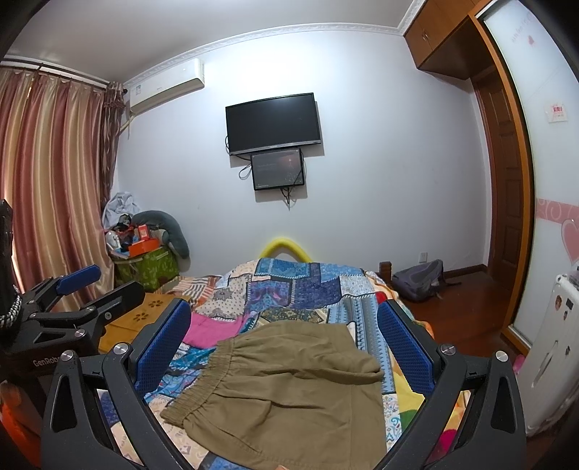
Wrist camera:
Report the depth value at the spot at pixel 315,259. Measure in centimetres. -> 182.6 cm
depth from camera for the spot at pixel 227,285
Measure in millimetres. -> 995 mm
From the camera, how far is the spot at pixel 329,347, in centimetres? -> 49.7 cm
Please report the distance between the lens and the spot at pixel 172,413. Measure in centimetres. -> 25.9 cm
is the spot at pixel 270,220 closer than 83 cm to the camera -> no
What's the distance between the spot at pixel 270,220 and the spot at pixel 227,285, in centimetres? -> 88.8 cm
